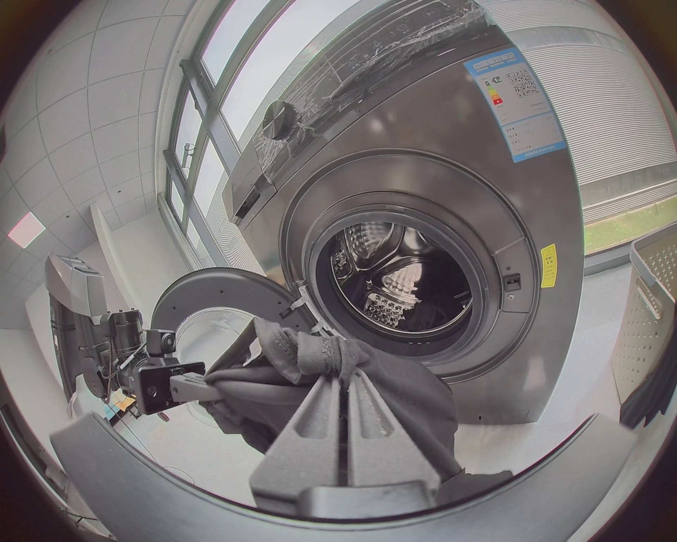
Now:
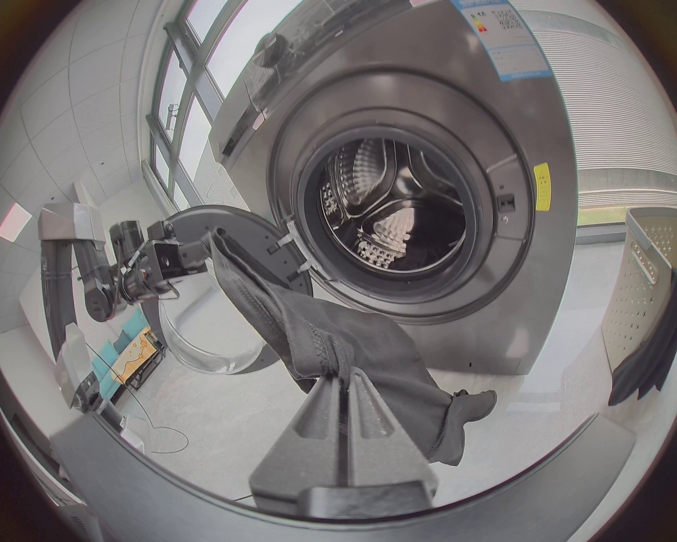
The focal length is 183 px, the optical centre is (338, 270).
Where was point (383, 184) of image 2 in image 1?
[391, 240]
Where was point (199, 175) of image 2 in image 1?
[212, 213]
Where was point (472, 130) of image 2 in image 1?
[481, 215]
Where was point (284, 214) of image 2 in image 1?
[296, 278]
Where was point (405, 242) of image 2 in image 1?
[414, 294]
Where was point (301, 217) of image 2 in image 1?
[313, 284]
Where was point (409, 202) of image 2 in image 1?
[417, 258]
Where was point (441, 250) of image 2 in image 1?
[449, 309]
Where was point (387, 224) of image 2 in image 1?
[395, 276]
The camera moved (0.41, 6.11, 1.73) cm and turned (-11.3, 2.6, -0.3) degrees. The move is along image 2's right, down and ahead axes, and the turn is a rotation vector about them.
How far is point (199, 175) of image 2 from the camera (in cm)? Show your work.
In image 1: (212, 213)
Lens distortion: too large to triangulate
Depth by eye ≈ 165.4 cm
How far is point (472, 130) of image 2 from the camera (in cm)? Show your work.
In image 1: (481, 215)
Lens distortion: too large to triangulate
Depth by eye ≈ 14.0 cm
